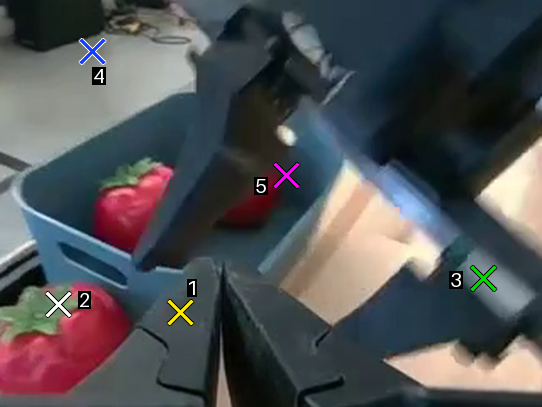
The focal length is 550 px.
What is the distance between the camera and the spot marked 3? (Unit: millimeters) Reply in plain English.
As far as I can tell, the spot marked 3 is 148 mm from the camera.
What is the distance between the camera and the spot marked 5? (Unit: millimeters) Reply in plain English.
The distance from the camera to the spot marked 5 is 423 mm.
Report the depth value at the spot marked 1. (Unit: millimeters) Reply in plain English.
The depth at the spot marked 1 is 77 mm.
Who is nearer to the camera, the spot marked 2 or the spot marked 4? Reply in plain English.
In the comparison between the spot marked 2 and the spot marked 4, the closer to the camera is the spot marked 2.
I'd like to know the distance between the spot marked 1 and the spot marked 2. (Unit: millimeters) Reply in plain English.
The vector from the spot marked 1 to the spot marked 2 has a length of 189 mm.
